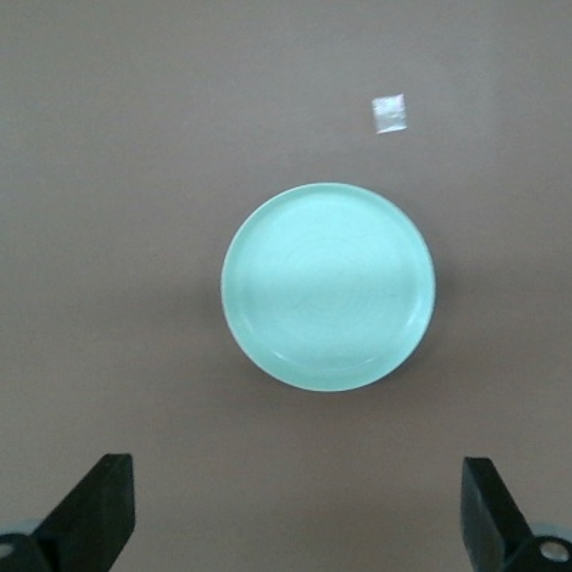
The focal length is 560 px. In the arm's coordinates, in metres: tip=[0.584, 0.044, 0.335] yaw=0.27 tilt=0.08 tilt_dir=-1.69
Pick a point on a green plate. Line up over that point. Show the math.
Green plate: pixel (328, 288)
Going straight down, the gripper lands at: (334, 269)
Error right in the picture ≈ -0.006 m
Error up in the picture ≈ -0.017 m
Picture right, in the arm's axes = (cos(yaw), sin(yaw)) = (cos(0.27), sin(0.27)) = (0.964, 0.267)
Picture up, in the arm's axes = (-sin(yaw), cos(yaw)) = (-0.267, 0.964)
Move = error right × picture right + error up × picture up = -0.006 × (0.964, 0.267) + (-0.017) × (-0.267, 0.964) = (-0.001, -0.018) m
Target = tip + move = (0.584, 0.044) + (-0.001, -0.018) = (0.583, 0.026) m
Length of the move = √((-0.001)² + (-0.018)²) = 0.018 m
Lined up to begin with (within 0.02 m)? 0.018 < 0.02, so yes
